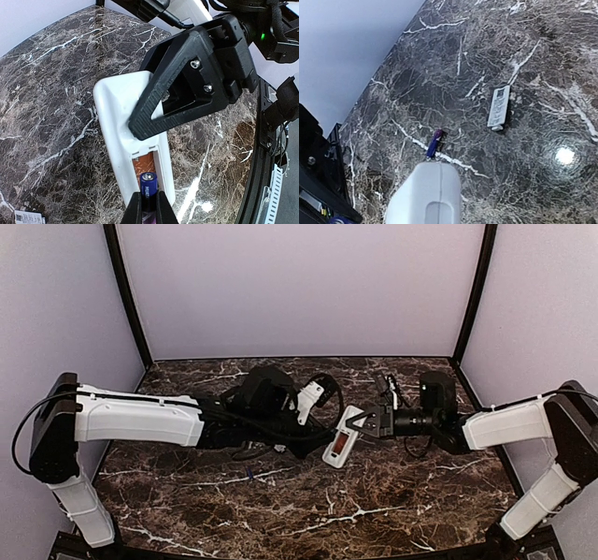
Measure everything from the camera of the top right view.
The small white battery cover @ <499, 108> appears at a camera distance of 30 centimeters.
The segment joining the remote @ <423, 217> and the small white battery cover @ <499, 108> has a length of 25 centimeters.
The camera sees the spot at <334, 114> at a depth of 75 centimeters.
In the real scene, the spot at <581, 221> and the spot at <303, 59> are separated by 73 centimeters, point to point.
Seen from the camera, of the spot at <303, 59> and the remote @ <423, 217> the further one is the spot at <303, 59>.
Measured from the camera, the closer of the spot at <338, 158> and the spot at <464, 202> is the spot at <464, 202>.
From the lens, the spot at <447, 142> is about 35 centimeters away.
